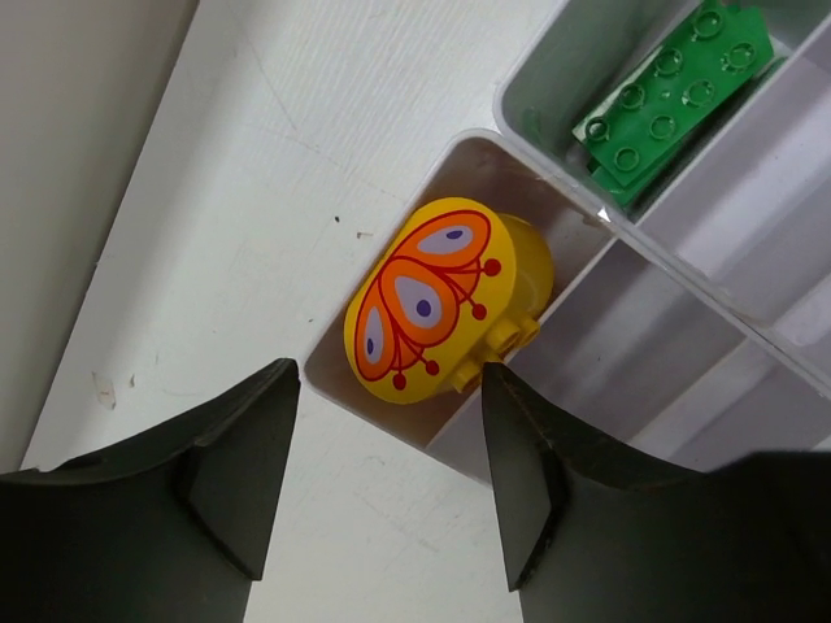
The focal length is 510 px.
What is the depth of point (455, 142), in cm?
13.1
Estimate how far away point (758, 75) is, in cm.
18.6
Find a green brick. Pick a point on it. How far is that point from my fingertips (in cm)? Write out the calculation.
Where the fingertips would meet: at (387, 373), depth: about 14.9 cm
Green brick: at (675, 91), depth: about 18.7 cm
Ahead = object depth - fingertip depth = 18.7 - 14.9 = 3.8 cm
Right of the fingertips: about 10.6 cm
Down from the fingertips: about -10.0 cm
Distance = sqrt(ahead^2 + right^2 + down^2) = sqrt(3.8^2 + 10.6^2 + (-10.0)^2) = 15.1 cm
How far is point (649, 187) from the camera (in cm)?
20.9
